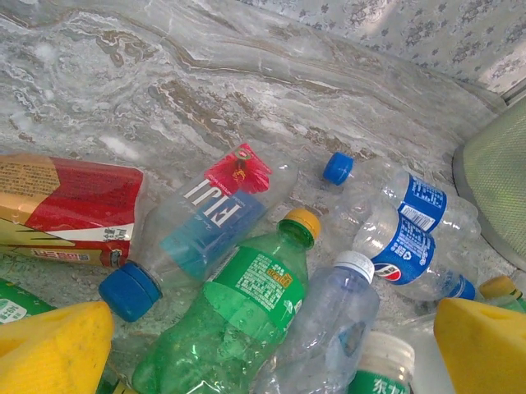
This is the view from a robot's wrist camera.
Would pulling the red-labelled bottle at pixel (66, 205) to the left bring it closer to the centre of the photo?

no

If you crop this photo a little at a time from the top edge, which of the Fiji bottle at pixel (205, 222) or the green bottle at pixel (238, 320) gets cut off first?

the Fiji bottle

Scanning the picture right to left like Arabic text, which would you reach first, the red-labelled bottle at pixel (66, 205) or the loose blue cap at pixel (337, 167)?

the loose blue cap

